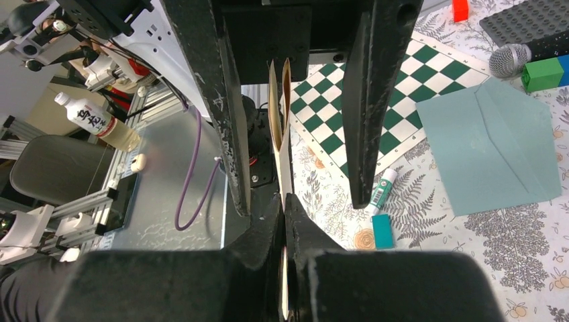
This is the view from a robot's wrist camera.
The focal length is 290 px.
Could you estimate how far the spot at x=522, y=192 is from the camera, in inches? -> About 15.2 in
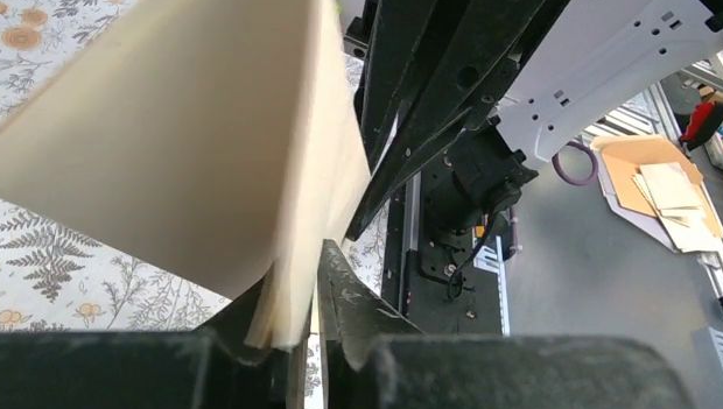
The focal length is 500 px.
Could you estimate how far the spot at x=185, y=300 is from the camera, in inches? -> About 17.9 in
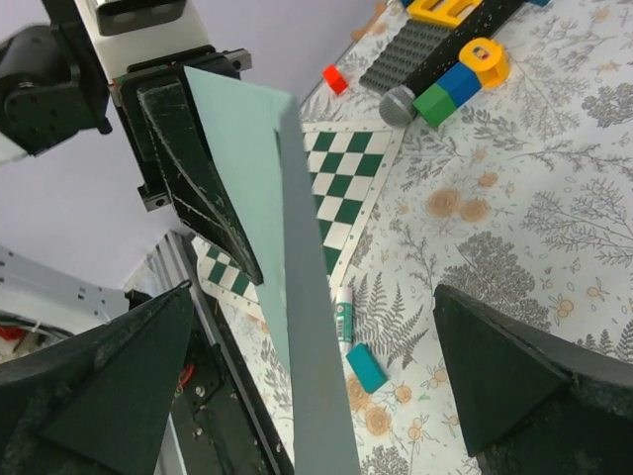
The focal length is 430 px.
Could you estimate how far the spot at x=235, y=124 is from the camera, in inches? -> About 6.9 in
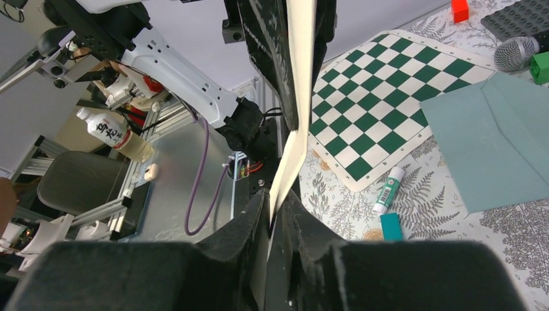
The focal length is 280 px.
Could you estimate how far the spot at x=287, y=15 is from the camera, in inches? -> About 5.4 in
